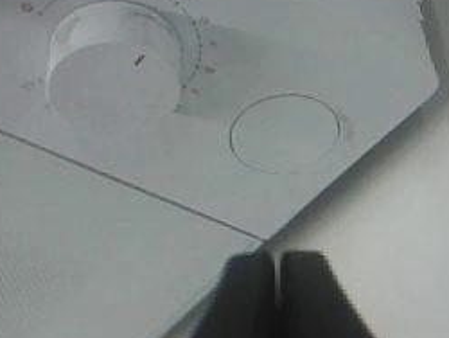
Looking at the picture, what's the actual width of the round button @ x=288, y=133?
I'd say 1.5 in.
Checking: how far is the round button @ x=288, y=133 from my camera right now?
The depth is 11.3 in.
